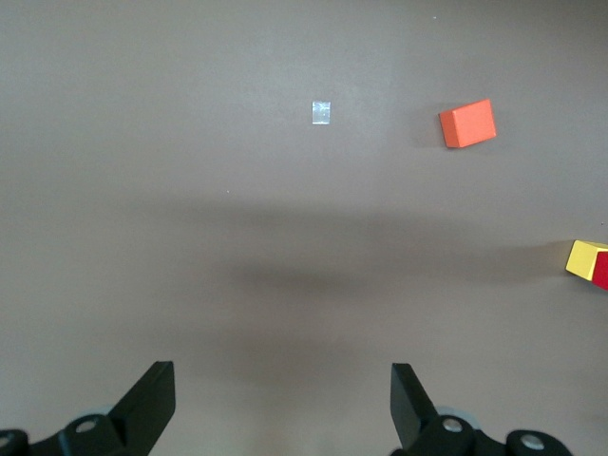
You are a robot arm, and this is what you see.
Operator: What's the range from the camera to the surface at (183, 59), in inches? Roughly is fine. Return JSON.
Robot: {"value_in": 20}
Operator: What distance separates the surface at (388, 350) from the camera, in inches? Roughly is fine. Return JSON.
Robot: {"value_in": 24}
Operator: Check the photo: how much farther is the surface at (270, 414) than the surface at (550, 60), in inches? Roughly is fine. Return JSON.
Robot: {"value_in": 5}
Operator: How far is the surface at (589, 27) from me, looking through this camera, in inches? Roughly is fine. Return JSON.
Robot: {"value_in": 19}
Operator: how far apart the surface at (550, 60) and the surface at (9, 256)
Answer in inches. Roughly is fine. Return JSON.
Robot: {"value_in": 33}
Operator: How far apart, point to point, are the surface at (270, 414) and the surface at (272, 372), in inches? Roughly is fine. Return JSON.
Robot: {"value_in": 3}
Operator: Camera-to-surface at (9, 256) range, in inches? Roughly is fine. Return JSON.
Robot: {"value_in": 22}
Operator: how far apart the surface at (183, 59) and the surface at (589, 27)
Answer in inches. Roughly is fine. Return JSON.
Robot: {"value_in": 22}
